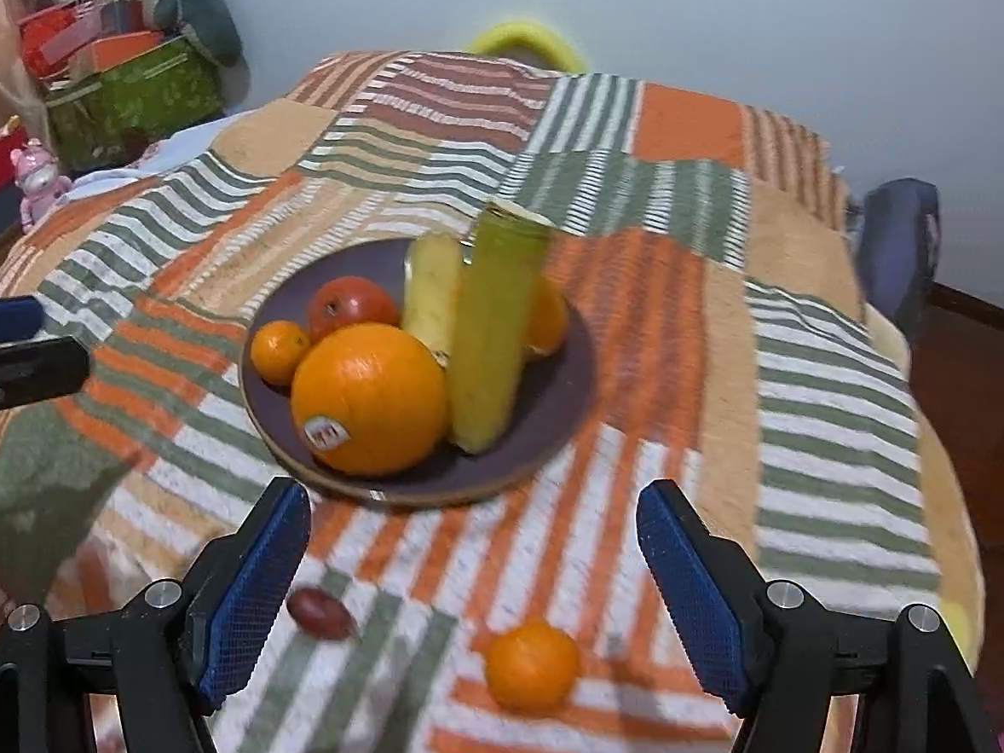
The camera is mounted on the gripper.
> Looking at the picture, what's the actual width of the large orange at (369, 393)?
0.065 meters
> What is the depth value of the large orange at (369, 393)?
0.200 meters
